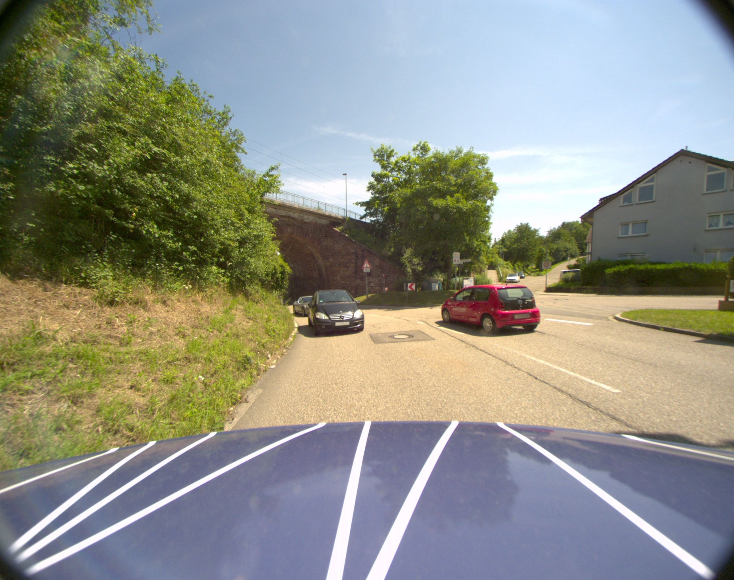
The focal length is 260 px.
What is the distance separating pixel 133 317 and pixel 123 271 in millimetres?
1386

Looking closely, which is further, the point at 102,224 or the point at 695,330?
the point at 695,330

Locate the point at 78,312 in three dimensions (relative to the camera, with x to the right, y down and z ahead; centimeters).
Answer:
(-396, 26, 352)

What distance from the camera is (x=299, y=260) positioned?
106 ft

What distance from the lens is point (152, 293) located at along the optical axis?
16.6 feet

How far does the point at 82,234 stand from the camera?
4005 millimetres

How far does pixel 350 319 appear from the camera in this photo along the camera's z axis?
8858 mm

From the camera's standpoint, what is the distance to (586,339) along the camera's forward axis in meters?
7.07

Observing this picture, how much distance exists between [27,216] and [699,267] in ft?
99.1

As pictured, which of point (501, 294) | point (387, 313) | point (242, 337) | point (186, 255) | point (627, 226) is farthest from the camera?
point (627, 226)

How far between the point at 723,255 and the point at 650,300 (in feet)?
32.3

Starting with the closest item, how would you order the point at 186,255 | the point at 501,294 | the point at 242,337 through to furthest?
the point at 242,337, the point at 186,255, the point at 501,294

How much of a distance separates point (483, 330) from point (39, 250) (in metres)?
9.41

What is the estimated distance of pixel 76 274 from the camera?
13.1 feet

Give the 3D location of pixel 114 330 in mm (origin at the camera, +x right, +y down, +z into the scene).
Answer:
(-3702, 544, 3752)

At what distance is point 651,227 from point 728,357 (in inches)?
986

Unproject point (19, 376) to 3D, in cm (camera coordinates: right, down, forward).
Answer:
(-311, 75, 230)

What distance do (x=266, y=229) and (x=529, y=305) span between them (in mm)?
8735

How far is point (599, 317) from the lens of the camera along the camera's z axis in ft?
35.5

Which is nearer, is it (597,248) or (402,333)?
(402,333)

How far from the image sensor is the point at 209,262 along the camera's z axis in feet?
24.6

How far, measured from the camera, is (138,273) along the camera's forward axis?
5.28 m

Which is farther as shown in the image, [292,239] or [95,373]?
[292,239]
